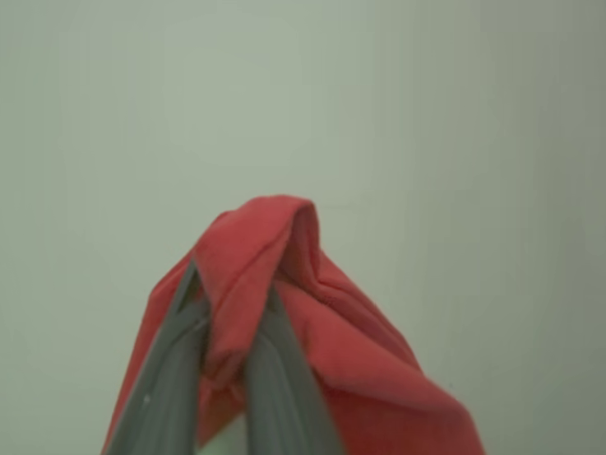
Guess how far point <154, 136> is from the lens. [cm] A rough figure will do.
45
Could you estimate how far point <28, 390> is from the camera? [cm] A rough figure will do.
35
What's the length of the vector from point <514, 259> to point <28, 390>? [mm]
849
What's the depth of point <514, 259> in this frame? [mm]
856
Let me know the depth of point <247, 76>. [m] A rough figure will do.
0.54
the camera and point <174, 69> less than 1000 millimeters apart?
Yes
